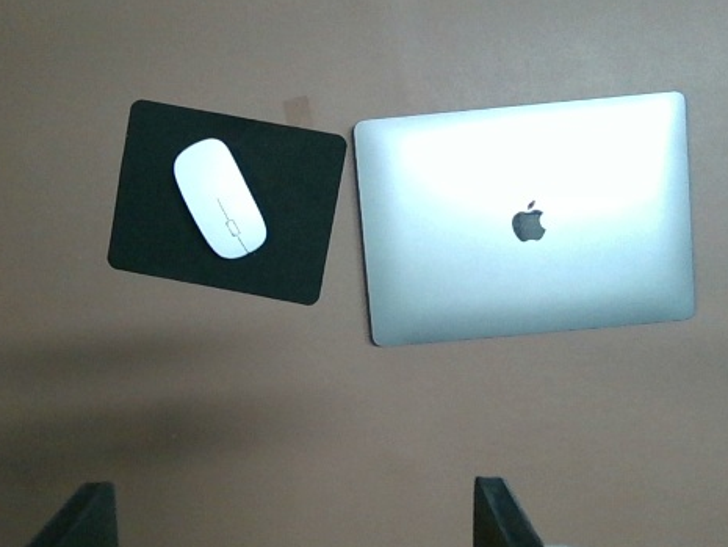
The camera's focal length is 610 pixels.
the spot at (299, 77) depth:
556 mm
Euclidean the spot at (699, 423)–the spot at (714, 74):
328 mm
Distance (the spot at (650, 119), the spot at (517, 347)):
242 mm
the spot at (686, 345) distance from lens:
588 mm
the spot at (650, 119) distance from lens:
562 mm
